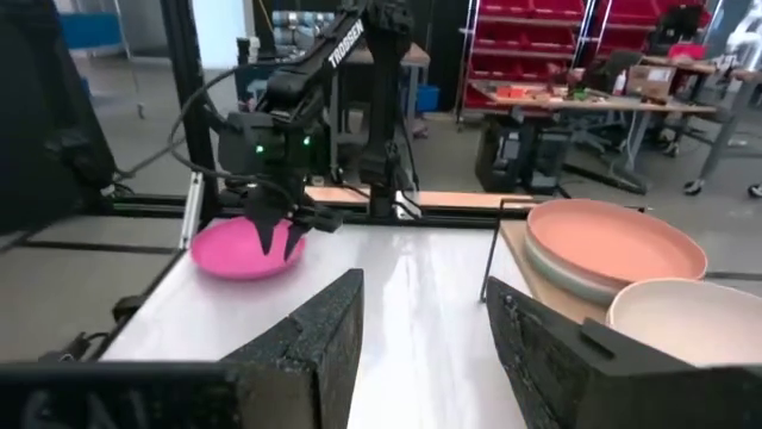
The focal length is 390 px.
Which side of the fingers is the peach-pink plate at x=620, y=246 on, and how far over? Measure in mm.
Right by 267mm.
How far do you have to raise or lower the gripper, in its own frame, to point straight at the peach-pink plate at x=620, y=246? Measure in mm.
Down by 133mm.
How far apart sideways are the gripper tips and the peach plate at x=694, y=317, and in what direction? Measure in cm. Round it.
Right by 27cm.
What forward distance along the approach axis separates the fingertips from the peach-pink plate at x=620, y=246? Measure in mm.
About 312mm.
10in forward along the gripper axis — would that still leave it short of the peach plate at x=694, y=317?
No.
